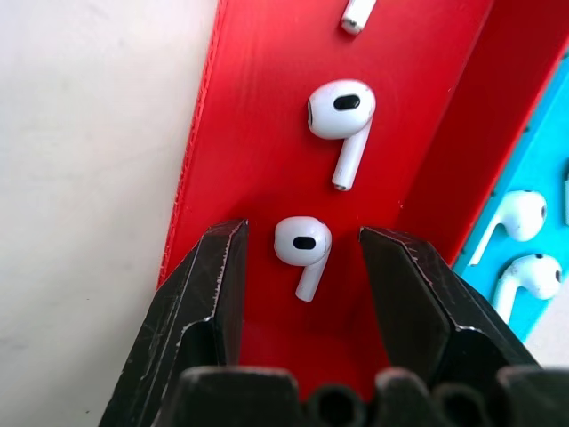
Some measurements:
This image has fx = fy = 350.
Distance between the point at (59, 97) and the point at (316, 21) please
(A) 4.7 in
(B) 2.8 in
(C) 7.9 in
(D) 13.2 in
B
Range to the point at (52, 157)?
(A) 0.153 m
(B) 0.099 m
B
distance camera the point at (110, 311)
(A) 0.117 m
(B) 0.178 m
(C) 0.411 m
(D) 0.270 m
A
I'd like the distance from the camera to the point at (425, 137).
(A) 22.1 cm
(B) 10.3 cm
B
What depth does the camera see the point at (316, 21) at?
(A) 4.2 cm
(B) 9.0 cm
B
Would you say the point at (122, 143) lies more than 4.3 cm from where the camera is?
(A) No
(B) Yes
B
